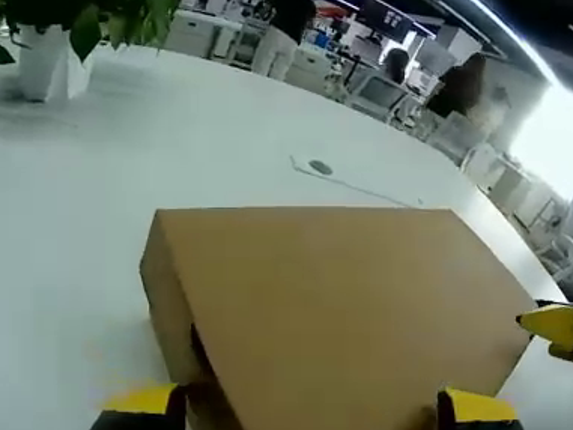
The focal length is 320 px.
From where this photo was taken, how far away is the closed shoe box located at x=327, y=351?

About 11.0 cm

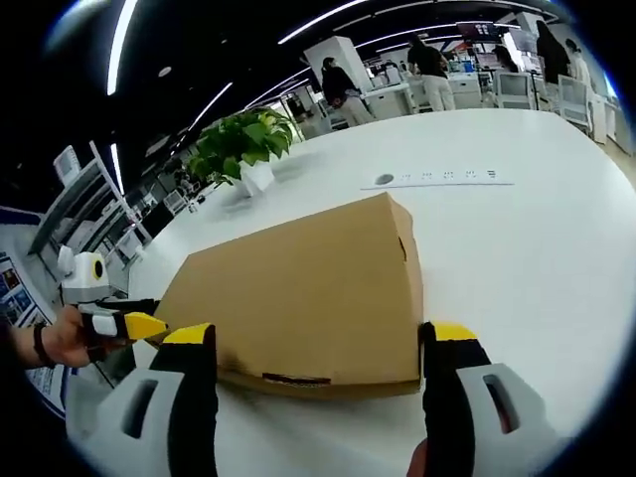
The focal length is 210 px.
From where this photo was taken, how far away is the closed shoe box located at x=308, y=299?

About 12.2 cm

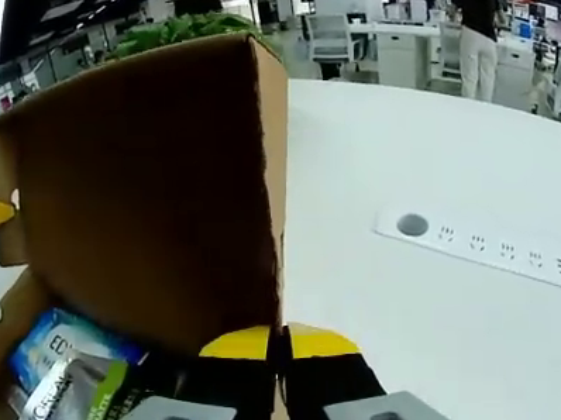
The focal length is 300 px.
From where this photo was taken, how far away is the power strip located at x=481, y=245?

About 29.5 cm

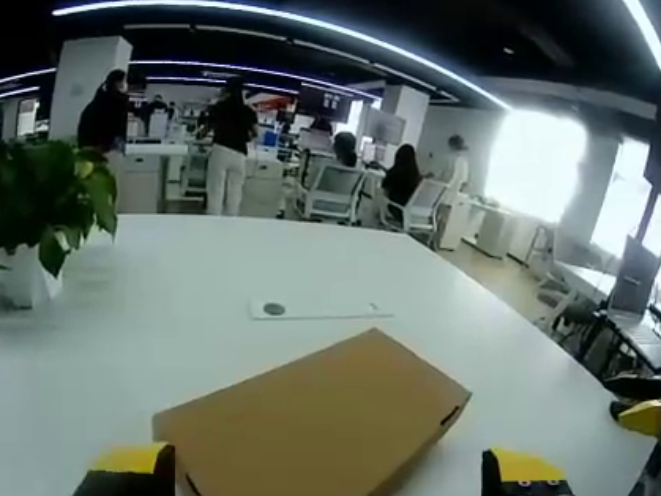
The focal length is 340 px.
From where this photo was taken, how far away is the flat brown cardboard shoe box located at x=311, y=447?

About 23.0 cm

